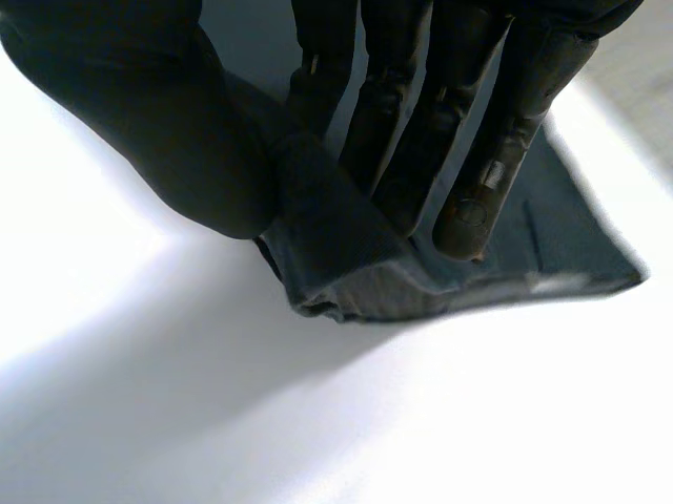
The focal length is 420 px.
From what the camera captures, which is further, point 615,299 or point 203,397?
point 615,299

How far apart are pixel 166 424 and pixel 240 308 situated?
0.058 m

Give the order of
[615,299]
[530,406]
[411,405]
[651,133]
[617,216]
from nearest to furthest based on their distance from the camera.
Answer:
[411,405] → [530,406] → [615,299] → [617,216] → [651,133]

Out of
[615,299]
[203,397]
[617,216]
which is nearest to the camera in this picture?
[203,397]

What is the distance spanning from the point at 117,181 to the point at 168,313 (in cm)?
7.3

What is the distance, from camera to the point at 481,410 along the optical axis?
235 millimetres

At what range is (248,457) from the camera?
17.3 centimetres

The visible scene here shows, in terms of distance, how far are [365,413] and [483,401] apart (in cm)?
8.2

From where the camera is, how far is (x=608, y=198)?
1.617 ft

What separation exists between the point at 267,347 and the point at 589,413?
23.2 cm

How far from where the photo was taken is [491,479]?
0.707 feet

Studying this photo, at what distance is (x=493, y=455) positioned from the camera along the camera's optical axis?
0.734ft

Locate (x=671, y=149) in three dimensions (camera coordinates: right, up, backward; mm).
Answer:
(485, 142, -588)

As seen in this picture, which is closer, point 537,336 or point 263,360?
point 263,360

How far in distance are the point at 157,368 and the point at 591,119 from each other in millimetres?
696

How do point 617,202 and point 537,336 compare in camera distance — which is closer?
point 537,336

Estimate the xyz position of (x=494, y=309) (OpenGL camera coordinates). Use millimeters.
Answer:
(111, -42, -283)

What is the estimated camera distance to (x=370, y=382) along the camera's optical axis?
20.9cm

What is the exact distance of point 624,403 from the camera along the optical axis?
0.303m

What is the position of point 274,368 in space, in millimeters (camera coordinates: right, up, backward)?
(-27, -56, -192)

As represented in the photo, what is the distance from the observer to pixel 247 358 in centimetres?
18.9

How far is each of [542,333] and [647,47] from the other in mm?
527

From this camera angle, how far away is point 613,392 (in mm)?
304
